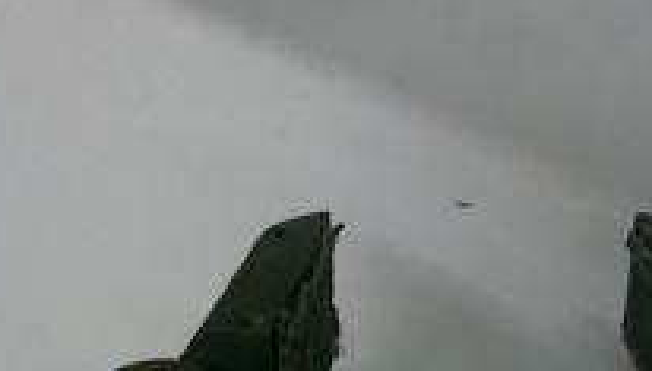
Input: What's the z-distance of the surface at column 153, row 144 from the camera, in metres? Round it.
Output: 0.16 metres or so.
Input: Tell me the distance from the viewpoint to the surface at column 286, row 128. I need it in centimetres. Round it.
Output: 15 centimetres.
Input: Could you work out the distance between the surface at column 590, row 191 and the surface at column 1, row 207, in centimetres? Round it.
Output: Estimated: 12 centimetres.
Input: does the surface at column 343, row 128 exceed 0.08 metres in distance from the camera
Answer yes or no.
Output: yes
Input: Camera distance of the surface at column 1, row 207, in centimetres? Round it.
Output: It's 16 centimetres away.
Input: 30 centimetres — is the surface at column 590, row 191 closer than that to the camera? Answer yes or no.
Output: yes
